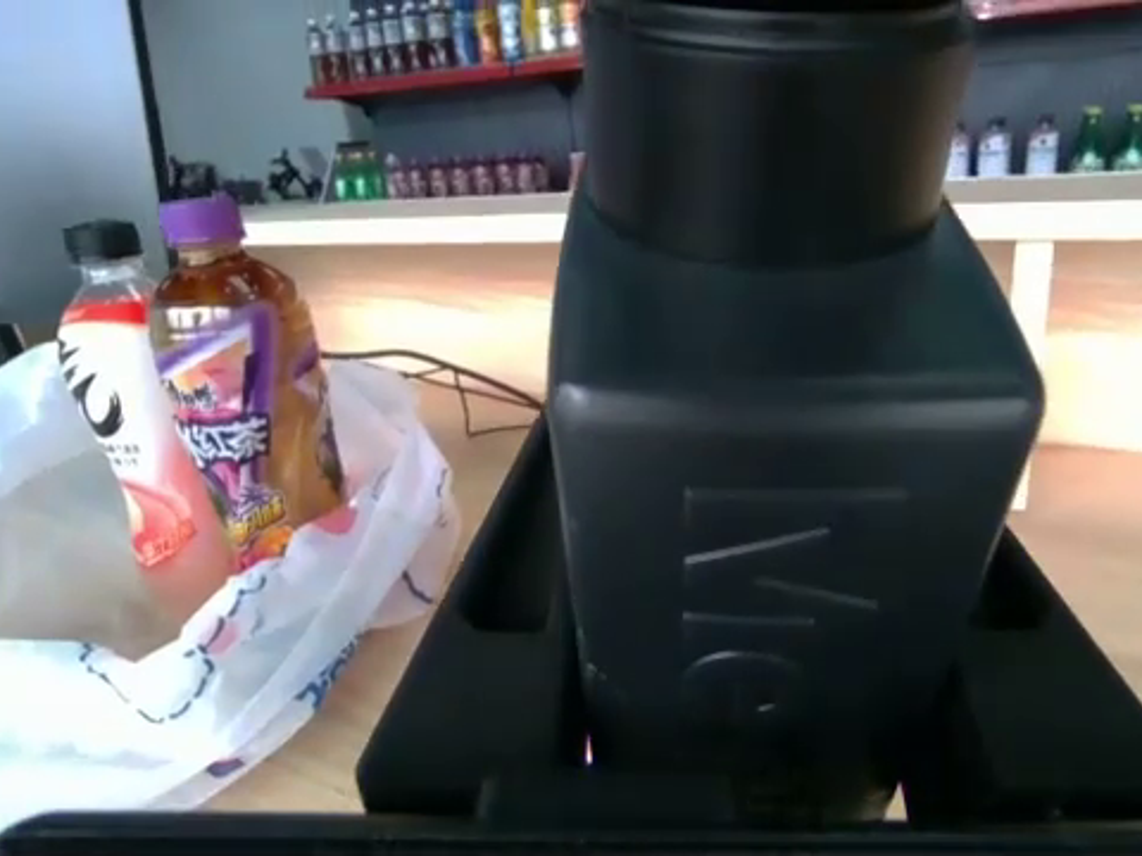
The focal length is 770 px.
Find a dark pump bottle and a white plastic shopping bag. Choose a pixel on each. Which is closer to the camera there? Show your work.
Dark pump bottle: pixel (798, 395), depth ≈ 5.2 cm
White plastic shopping bag: pixel (58, 724), depth ≈ 27.7 cm
Comparison: 5.2 < 27.7
Answer: dark pump bottle
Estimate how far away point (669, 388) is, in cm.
5.2
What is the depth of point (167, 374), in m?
0.333
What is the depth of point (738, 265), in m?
0.061
